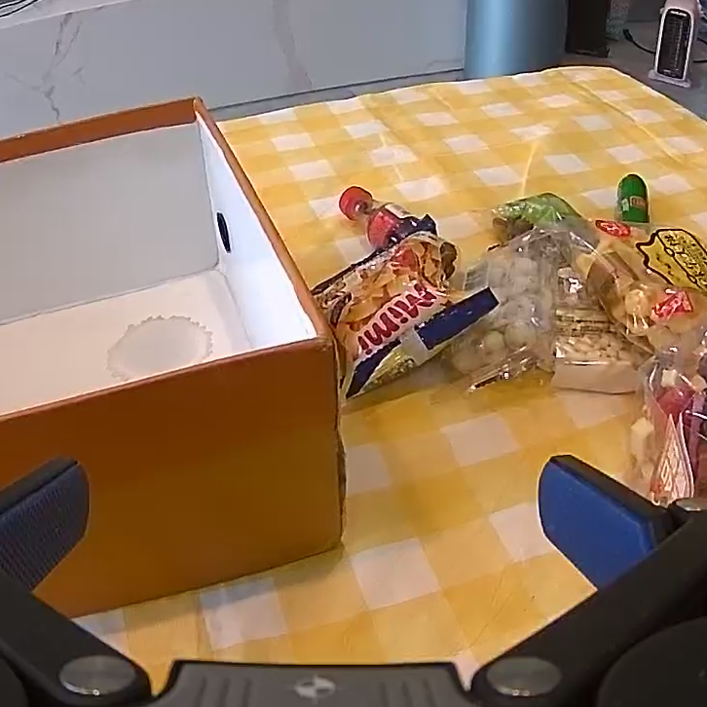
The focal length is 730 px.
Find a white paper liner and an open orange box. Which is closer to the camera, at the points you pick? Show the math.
White paper liner: at (160, 340), depth ≈ 38.9 cm
Open orange box: at (155, 469), depth ≈ 23.4 cm
Comparison: 23.4 < 38.9
Answer: open orange box
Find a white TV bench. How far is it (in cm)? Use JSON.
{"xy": [116, 31], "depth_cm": 147.1}
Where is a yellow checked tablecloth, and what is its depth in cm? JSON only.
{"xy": [505, 129], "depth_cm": 60.5}
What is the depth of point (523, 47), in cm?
158.7
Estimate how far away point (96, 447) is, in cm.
22.0
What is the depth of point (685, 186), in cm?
52.1
